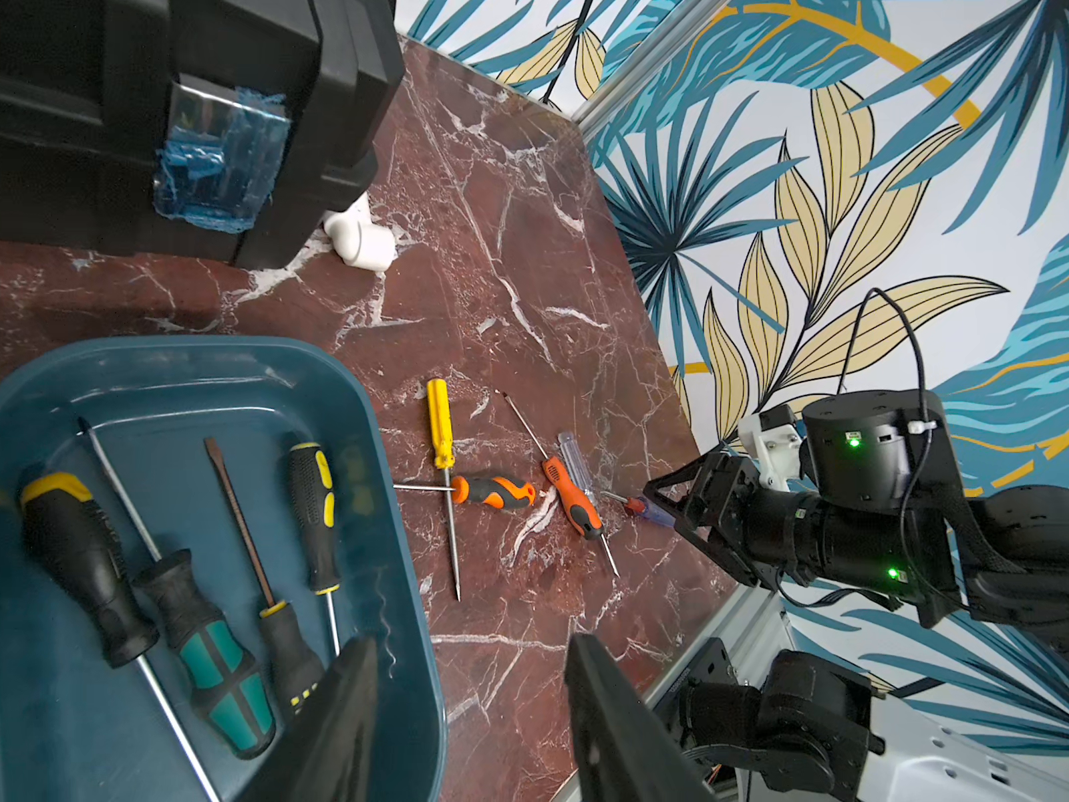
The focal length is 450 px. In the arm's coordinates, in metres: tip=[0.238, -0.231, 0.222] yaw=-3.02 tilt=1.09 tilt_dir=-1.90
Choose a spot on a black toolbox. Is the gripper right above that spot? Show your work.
Black toolbox: pixel (1, 104)
Going straight down, the gripper lands at: (237, 642)
Offset right in the image ≈ -0.133 m
Offset up in the image ≈ 0.161 m
Image right, in the arm's axes = (cos(yaw), sin(yaw)) = (cos(-3.02), sin(-3.02)) = (-0.993, -0.121)
Image up, in the arm's axes = (-sin(yaw), cos(yaw)) = (0.121, -0.993)
Move = offset right * image right + offset up * image up = -0.133 * (-0.993, -0.121) + 0.161 * (0.121, -0.993) = (0.152, -0.144) m
Target = tip + move = (0.238, -0.231) + (0.152, -0.144) = (0.390, -0.375) m
Distance to move = sqrt(0.152^2 + (-0.144)^2) = 0.209 m
Lined up (within 0.02 m)? 0.209 >= 0.02, so no
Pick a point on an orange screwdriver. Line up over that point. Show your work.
Orange screwdriver: pixel (580, 510)
Going straight down, the gripper lands at: (237, 642)
Offset right in the image ≈ 0.281 m
Offset up in the image ≈ 0.102 m
Image right, in the arm's axes = (cos(yaw), sin(yaw)) = (cos(-3.02), sin(-3.02)) = (-0.993, -0.121)
Image up, in the arm's axes = (-sin(yaw), cos(yaw)) = (0.121, -0.993)
Move = offset right * image right + offset up * image up = 0.281 * (-0.993, -0.121) + 0.102 * (0.121, -0.993) = (-0.267, -0.135) m
Target = tip + move = (0.238, -0.231) + (-0.267, -0.135) = (-0.029, -0.366) m
Distance to move = sqrt((-0.267)^2 + (-0.135)^2) = 0.299 m
Lined up already (within 0.02 m)? 0.299 >= 0.02, so no
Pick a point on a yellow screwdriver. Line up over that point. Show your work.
Yellow screwdriver: pixel (438, 393)
Going straight down, the gripper lands at: (237, 642)
Offset right in the image ≈ 0.118 m
Offset up in the image ≈ 0.168 m
Image right, in the arm's axes = (cos(yaw), sin(yaw)) = (cos(-3.02), sin(-3.02)) = (-0.993, -0.121)
Image up, in the arm's axes = (-sin(yaw), cos(yaw)) = (0.121, -0.993)
Move = offset right * image right + offset up * image up = 0.118 * (-0.993, -0.121) + 0.168 * (0.121, -0.993) = (-0.097, -0.181) m
Target = tip + move = (0.238, -0.231) + (-0.097, -0.181) = (0.141, -0.412) m
Distance to move = sqrt((-0.097)^2 + (-0.181)^2) = 0.205 m
Lined up already (within 0.02 m)? 0.205 >= 0.02, so no
